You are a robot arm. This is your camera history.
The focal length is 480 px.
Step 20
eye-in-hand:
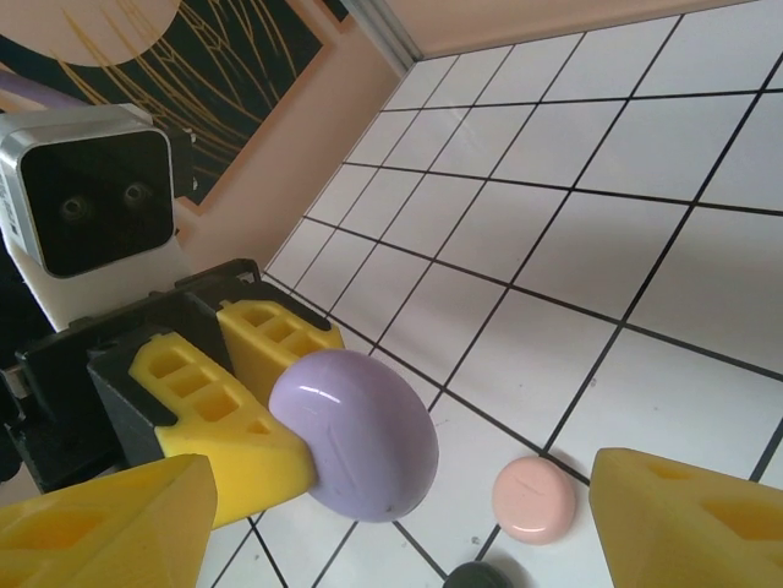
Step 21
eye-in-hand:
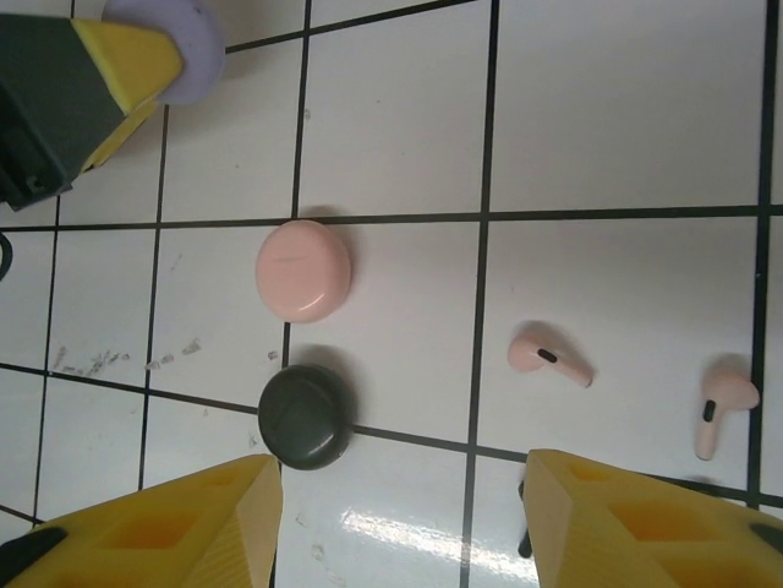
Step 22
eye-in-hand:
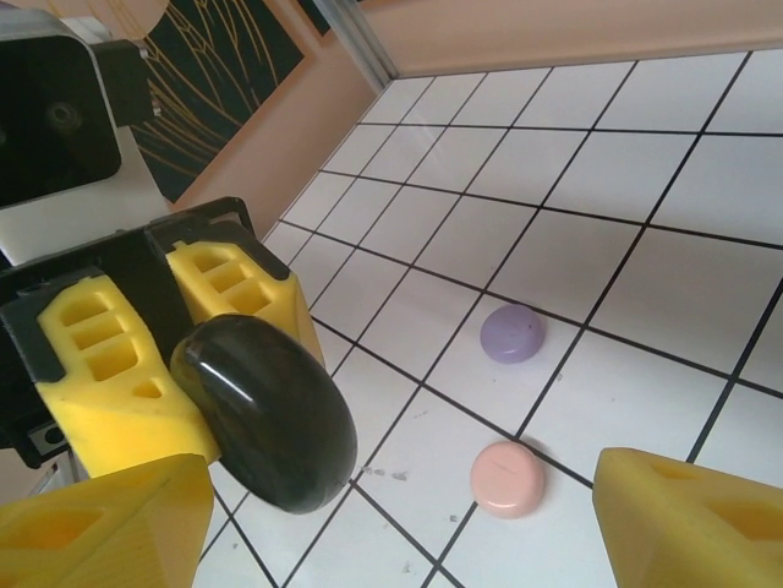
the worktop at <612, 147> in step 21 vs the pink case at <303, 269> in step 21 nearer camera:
worktop
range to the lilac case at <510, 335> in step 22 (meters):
0.37
